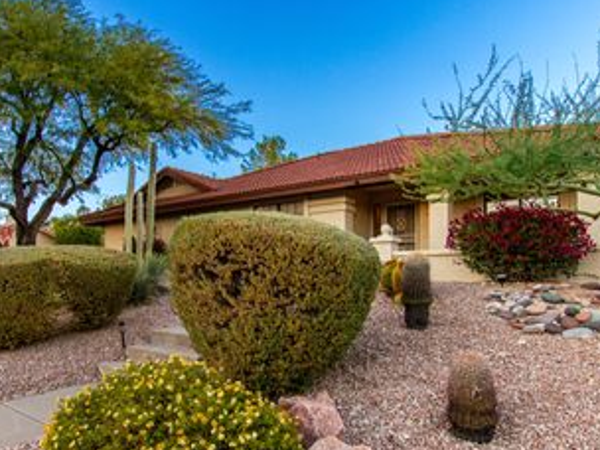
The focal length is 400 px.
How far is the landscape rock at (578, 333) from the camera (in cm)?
457.8
